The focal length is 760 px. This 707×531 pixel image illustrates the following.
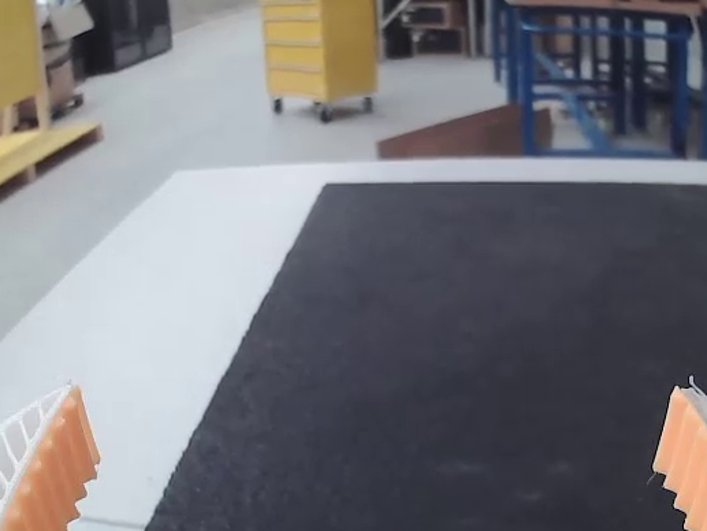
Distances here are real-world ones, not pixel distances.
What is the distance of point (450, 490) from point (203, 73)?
575.0 centimetres

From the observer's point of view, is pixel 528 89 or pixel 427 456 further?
pixel 528 89

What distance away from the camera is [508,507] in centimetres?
39.8

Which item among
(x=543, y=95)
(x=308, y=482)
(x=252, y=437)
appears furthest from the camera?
(x=543, y=95)

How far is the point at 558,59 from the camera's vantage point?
4551mm

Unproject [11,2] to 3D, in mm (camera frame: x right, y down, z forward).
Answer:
(-2118, -1625, 3892)

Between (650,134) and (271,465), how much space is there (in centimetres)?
327.9

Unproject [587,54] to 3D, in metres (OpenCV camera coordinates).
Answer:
(1.466, -1.346, 4.418)

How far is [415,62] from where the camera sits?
5.509m

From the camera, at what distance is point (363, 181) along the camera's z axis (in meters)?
0.986

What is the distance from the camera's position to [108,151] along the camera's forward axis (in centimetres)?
412.7

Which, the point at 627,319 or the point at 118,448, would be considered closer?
the point at 118,448

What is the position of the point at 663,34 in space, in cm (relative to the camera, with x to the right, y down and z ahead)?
(117.0, -88.5, 253.2)

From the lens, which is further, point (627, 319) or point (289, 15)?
point (289, 15)

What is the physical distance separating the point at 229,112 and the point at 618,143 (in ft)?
7.717

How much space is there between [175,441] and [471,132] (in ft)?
7.437

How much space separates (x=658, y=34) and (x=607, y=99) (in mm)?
957

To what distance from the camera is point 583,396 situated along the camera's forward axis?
1.609 feet

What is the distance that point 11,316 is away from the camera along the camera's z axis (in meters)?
2.334

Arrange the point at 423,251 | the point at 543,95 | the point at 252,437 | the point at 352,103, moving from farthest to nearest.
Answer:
the point at 352,103, the point at 543,95, the point at 423,251, the point at 252,437

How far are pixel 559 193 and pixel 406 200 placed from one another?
186 millimetres

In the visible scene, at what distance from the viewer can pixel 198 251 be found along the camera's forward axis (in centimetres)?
81.8

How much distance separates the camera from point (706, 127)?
255.4 cm
